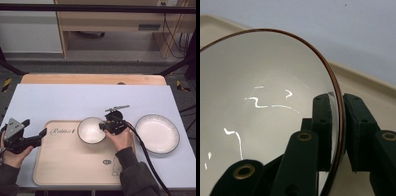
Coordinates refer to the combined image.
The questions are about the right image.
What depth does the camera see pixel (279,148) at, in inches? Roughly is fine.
5 in.
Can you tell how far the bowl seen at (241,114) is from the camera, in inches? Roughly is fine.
6 in.
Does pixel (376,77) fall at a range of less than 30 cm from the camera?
Yes.
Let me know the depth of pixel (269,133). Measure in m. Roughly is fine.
0.14 m.
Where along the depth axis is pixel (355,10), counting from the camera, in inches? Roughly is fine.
7 in.
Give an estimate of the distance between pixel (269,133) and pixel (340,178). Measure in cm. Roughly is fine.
6 cm.
